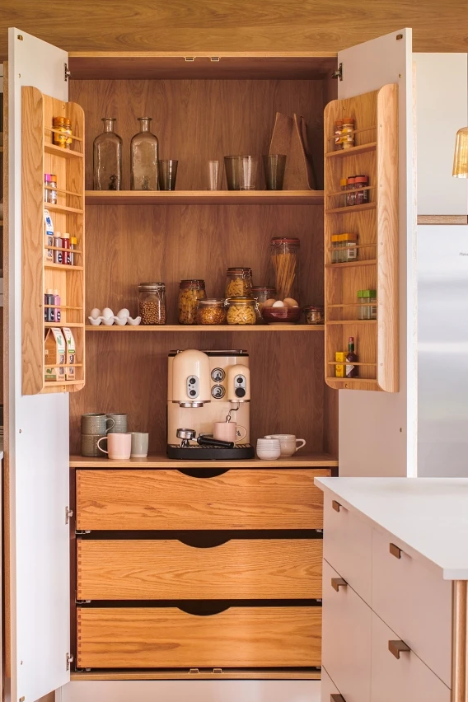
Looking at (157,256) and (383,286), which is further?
(157,256)

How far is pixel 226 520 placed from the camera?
4053 millimetres

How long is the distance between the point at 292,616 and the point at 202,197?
4.95 ft

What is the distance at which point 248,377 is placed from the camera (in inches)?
171

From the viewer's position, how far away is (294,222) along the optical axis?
4550mm

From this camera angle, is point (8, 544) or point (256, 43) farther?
point (256, 43)

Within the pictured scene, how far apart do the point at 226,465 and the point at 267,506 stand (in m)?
0.20

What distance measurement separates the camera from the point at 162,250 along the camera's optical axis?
451 cm

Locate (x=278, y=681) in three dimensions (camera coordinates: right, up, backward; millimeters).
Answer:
(149, -1138, -4033)

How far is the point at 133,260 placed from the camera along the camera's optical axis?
4.50m

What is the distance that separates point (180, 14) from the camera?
4.34 m

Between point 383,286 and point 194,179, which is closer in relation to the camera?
point 383,286

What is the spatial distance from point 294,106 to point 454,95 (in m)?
0.71

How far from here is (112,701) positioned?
13.1ft

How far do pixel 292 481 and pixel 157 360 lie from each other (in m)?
0.78

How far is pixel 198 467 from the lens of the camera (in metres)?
4.06

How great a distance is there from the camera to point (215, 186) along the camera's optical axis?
427cm

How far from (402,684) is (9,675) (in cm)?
169

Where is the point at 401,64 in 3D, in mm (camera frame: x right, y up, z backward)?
(506, 871, -3624)

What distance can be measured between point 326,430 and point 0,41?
1.92 meters

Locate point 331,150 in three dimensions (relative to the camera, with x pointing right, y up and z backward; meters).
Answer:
(0.33, 0.68, -4.00)
